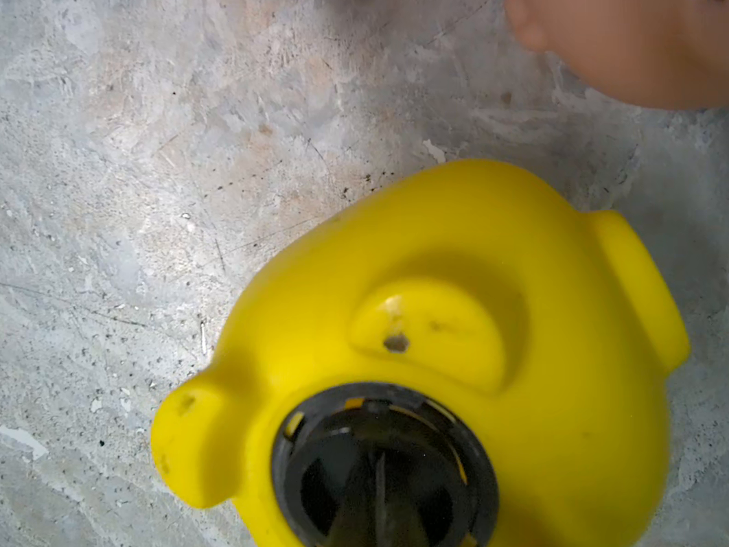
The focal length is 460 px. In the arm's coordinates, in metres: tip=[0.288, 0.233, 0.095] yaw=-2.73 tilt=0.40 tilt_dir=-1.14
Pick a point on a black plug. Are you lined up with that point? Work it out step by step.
Black plug: at (303, 478)
Where the gripper would land: (371, 341)
Offset right in the picture ≈ -0.013 m
Offset up in the picture ≈ 0.003 m
Picture right, in the arm's axes = (cos(yaw), sin(yaw)) = (cos(-2.73), sin(-2.73)) = (-0.916, -0.400)
Picture up, in the arm's axes = (-sin(yaw), cos(yaw)) = (0.400, -0.916)
Move = offset right × picture right + offset up × picture up = -0.013 × (-0.916, -0.400) + 0.003 × (0.400, -0.916) = (0.013, 0.002) m
New position = tip + move = (0.288, 0.233) + (0.013, 0.002) = (0.301, 0.235) m
Distance to move = √(0.013² + 0.002²) = 0.013 m
Lined up (within 0.02 m)? 0.013 < 0.02, so yes
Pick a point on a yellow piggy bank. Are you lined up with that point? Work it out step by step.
Yellow piggy bank: at (573, 383)
Where the gripper would land: (371, 341)
Offset right in the picture ≈ 0.038 m
Offset up in the picture ≈ 0.024 m (as if seen from straight overhead; perspective puts the point's pixel below the landing spot)
Picture right, in the arm's axes = (cos(yaw), sin(yaw)) = (cos(-2.73), sin(-2.73)) = (-0.916, -0.400)
Picture up, in the arm's axes = (-sin(yaw), cos(yaw)) = (0.400, -0.916)
Move = offset right × picture right + offset up × picture up = 0.038 × (-0.916, -0.400) + 0.024 × (0.400, -0.916) = (-0.025, -0.037) m
New position = tip + move = (0.288, 0.233) + (-0.025, -0.037) = (0.263, 0.196) m
Distance to move = √((-0.025)² + (-0.037)²) = 0.045 m
Lined up (within 0.02 m)? 0.045 ≥ 0.02, so no
